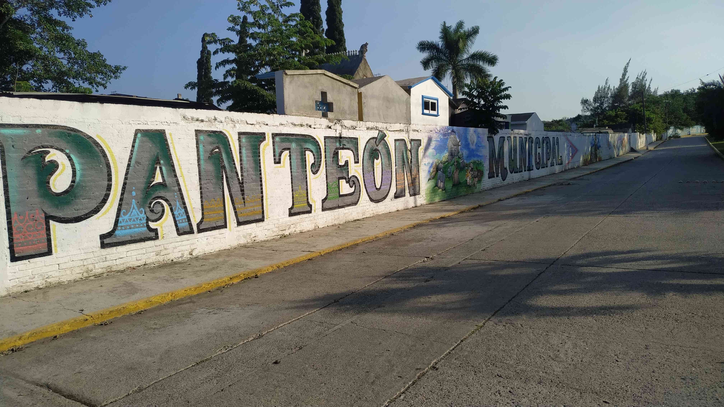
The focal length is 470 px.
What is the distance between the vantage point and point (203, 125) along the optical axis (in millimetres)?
8492

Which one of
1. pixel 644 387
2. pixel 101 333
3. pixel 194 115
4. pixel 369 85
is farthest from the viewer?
pixel 369 85

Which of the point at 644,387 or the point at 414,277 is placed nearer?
the point at 644,387

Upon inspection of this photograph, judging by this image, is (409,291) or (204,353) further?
(409,291)

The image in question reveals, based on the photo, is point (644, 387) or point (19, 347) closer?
point (644, 387)

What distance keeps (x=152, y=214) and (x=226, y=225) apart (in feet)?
4.95

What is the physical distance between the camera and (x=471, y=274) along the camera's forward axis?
263 inches

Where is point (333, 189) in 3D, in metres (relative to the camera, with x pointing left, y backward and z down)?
(0.72, -11.62, -0.35)

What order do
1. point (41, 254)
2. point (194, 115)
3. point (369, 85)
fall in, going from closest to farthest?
1. point (41, 254)
2. point (194, 115)
3. point (369, 85)

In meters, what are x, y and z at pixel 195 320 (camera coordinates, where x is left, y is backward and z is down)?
(1.90, -5.40, 1.35)

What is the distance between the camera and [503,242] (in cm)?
892

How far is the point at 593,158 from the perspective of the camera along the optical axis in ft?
128

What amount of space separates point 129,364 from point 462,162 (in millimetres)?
15429

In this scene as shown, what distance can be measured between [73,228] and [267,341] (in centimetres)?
406

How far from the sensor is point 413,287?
20.5ft

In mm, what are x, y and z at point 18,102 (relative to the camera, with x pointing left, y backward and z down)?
(4594, -6297, -1354)

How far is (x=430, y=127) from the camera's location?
52.2ft

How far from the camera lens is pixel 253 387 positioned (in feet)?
11.9

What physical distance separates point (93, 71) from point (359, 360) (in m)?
25.4

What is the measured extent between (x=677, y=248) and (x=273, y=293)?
6375mm

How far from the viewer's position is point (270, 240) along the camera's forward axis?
32.6ft

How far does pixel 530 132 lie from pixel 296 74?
1540 cm

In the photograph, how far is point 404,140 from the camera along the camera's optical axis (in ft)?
47.9
